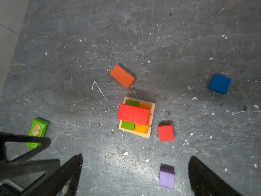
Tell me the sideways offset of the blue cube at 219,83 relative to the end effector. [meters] 0.173 meters to the right
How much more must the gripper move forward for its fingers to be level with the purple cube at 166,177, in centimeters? 7.1 centimeters
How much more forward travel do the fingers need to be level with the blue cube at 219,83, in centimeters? 14.6 centimeters
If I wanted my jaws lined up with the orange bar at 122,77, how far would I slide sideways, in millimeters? 27 millimeters to the left
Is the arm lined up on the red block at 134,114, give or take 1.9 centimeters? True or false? False
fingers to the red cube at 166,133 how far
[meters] 0.156 meters
